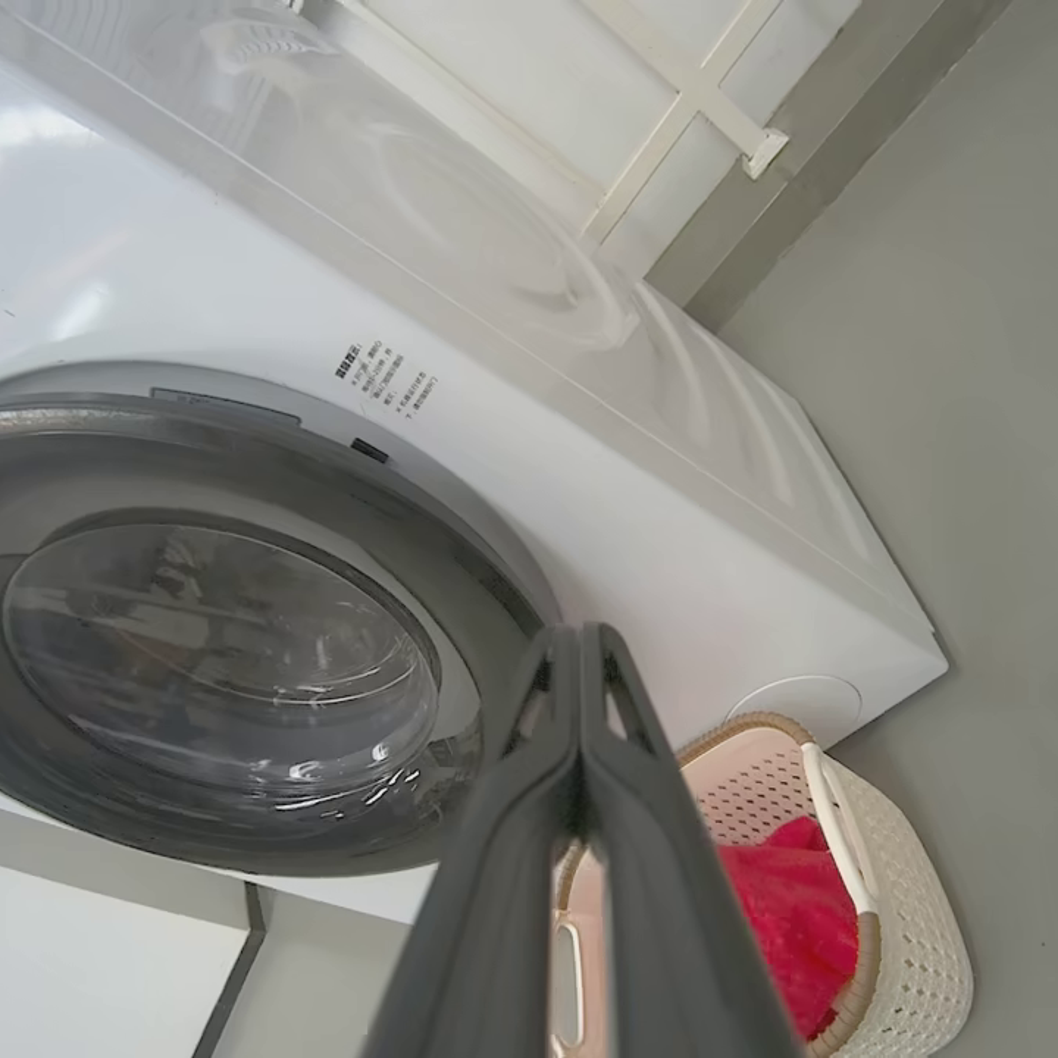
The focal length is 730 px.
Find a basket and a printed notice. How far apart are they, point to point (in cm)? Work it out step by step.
Basket: at (761, 773), depth ≈ 52.3 cm
Printed notice: at (396, 384), depth ≈ 36.6 cm
Difference across the image ≈ 34.1 cm
Depth difference = 52.3 - 36.6 = 15.7 cm
Total distance = √(difference across the image² + depth difference²) = √(34.1² + 15.7²) = 37.5 cm
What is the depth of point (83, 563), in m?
0.440
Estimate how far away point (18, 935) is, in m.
1.504
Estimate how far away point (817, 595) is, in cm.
46.0
